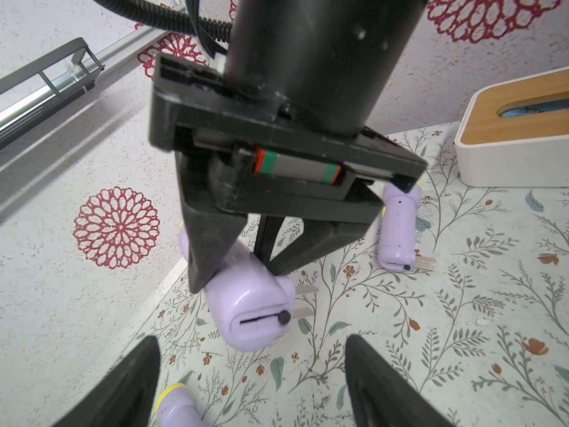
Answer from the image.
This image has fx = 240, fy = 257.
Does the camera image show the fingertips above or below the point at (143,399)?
above
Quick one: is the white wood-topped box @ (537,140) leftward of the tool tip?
no
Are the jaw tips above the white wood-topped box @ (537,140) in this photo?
no
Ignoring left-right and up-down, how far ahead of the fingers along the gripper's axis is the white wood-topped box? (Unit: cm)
17.9 cm
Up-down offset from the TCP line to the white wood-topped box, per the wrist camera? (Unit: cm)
up 4.0 cm
